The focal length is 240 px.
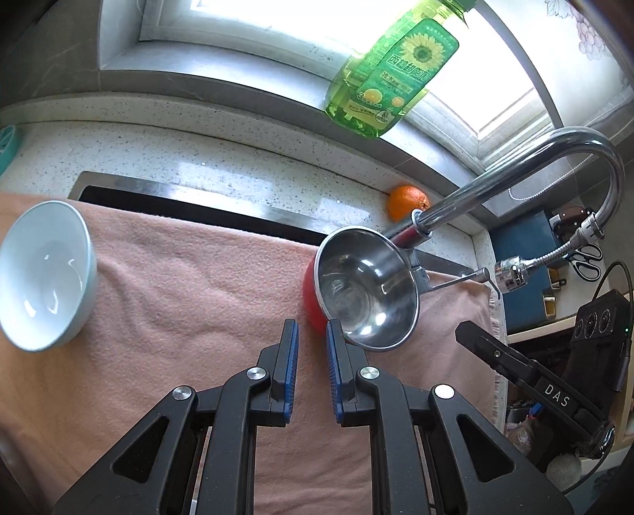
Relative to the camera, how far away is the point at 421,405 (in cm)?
6.3

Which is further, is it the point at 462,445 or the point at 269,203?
the point at 269,203

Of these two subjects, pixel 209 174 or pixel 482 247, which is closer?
pixel 209 174

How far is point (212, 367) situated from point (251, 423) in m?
0.129

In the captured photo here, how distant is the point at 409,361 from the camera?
0.251 m

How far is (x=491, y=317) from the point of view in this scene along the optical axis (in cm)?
37.6

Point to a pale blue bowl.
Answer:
(44, 273)

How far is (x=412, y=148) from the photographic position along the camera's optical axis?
0.336 metres

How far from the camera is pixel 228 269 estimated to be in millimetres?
204

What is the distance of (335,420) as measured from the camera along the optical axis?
0.194 m

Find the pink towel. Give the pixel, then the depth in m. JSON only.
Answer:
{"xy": [198, 293], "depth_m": 0.184}

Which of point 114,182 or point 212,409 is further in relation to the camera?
point 114,182

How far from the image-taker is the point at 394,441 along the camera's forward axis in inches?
1.84

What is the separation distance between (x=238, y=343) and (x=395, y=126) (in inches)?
15.04

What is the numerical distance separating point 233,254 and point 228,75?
0.228 meters

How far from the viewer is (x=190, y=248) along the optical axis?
194 millimetres

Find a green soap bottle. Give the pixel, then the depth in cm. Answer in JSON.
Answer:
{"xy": [392, 71], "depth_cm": 18.4}

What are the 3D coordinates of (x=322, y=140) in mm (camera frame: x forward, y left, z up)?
(299, -14, 166)

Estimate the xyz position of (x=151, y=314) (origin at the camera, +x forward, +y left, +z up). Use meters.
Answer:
(0.160, 0.128, -0.040)

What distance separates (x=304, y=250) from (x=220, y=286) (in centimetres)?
9.0
